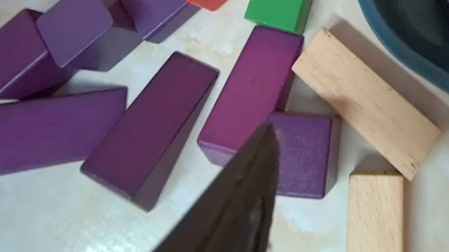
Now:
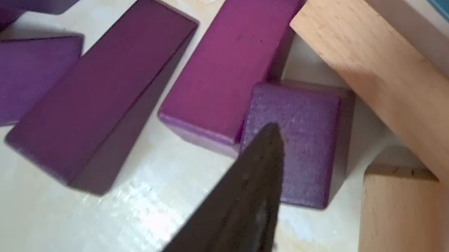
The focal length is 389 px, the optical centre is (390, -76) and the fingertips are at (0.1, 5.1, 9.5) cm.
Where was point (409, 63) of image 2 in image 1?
[380, 92]
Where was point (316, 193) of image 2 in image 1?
[316, 188]
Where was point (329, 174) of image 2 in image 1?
[325, 175]
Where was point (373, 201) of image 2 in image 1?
[356, 194]
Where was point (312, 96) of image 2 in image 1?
[311, 120]
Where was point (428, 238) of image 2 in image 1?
[398, 220]
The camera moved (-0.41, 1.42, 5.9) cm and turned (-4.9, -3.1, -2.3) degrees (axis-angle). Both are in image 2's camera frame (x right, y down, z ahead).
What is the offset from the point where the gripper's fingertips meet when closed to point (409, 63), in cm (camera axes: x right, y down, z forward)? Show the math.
Match in image 1: (380, 92)
Lens distortion: small
Without the rotation = (380, 92) rotated by (4.9, 3.1, 2.3) degrees = (395, 54)
Disparity in x = 395 - 409 = -14 px
Pixels from centre = 395 - 390 = 5 px
Depth = (focal length * move right - pixels from centre * move ahead) / disparity = (389 * (-0.41) - 5 * 5.9) / (-14) = (-159.49 - 29.5) / (-14) = -188.99 / (-14) = 13.5 cm
Right of the camera ~ 0.7 cm
Down from the camera ~ 4.5 cm
Offset = (right, down, depth) - fingertips = (0.7, 4.5, 13.5) - (0.1, 5.1, 9.5) = (0.6, -0.6, 4.0) cm
Between the fingers? no
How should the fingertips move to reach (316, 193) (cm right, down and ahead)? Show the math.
Match in image 1: (316, 188)
Lens distortion: small, but non-square pixels can throw off triangulation
Depth by eye ~ 11.3 cm
Right of the camera ~ -2.2 cm
Down from the camera ~ 7.3 cm
Offset = (right, down, depth) - fingertips = (-2.2, 7.3, 11.3) - (0.1, 5.1, 9.5) = (-2.3, 2.2, 1.8) cm
Between the fingers? no
